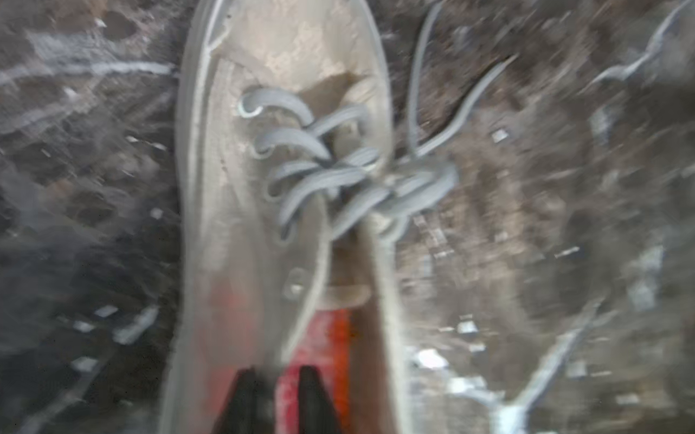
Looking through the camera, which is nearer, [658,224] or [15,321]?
[15,321]

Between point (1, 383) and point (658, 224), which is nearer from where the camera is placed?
point (1, 383)

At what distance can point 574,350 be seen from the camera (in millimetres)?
250

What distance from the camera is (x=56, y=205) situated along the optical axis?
0.429 feet

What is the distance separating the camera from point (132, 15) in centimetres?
15.5

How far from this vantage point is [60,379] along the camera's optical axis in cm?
12.6

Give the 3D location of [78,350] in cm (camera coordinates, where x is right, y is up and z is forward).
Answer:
(-10.5, -4.9, 13.0)

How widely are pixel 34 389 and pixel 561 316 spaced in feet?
0.881

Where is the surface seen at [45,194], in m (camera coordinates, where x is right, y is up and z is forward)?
(-0.125, 0.008, 0.129)

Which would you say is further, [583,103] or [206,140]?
[583,103]

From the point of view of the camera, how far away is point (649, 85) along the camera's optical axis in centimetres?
34.0

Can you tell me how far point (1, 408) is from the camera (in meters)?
0.116

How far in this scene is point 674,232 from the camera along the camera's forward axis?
314mm

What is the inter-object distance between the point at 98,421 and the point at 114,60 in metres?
0.144

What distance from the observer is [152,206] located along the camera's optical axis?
14.9 cm

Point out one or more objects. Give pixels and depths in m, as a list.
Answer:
- worn beige shoe [296, 29]: 0.150 m

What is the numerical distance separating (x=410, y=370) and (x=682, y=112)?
319 millimetres

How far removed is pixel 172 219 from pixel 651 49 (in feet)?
1.335
